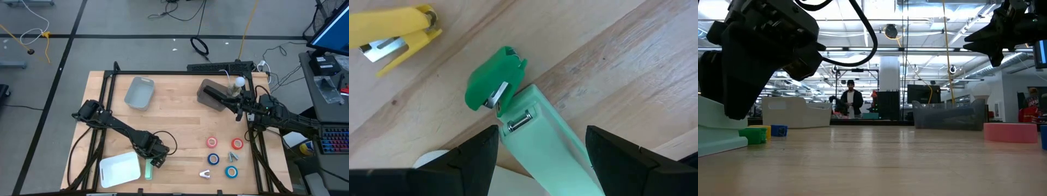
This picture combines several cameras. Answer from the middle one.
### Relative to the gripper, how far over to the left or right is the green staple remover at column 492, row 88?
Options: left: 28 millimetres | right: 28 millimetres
left: 28 millimetres

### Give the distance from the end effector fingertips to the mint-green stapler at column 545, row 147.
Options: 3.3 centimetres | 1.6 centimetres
1.6 centimetres

